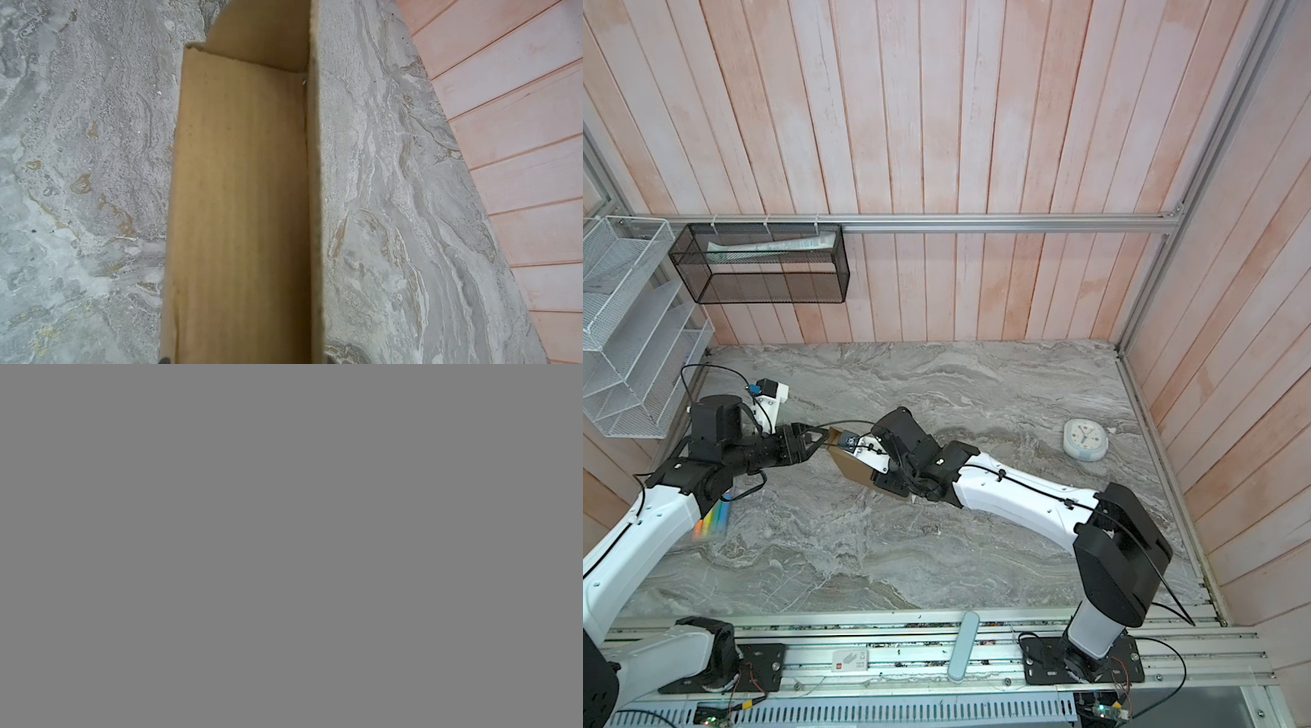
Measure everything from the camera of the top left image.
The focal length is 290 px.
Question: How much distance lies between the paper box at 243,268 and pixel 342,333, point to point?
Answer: Approximately 0.239 m.

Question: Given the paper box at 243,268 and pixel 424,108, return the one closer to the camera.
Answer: Should be the paper box at 243,268.

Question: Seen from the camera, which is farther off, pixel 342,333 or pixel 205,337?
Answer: Pixel 342,333 is deeper.

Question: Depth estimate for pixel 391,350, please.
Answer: The depth is 0.319 m.

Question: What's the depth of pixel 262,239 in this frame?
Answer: Close to 0.096 m.

